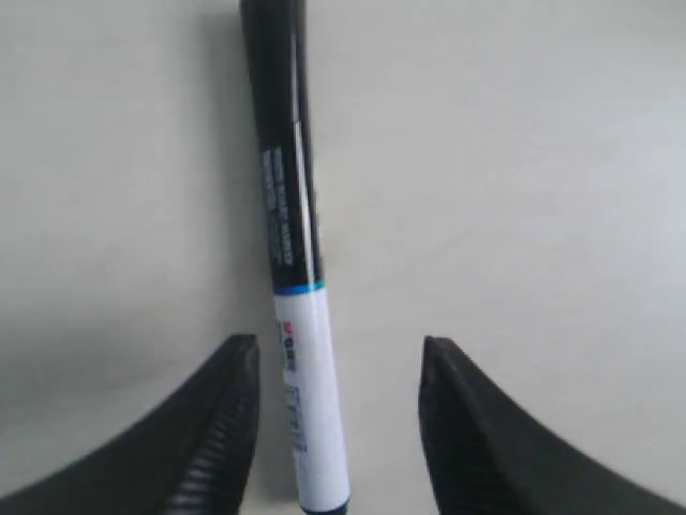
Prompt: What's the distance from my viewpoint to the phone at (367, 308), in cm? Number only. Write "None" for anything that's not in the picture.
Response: None

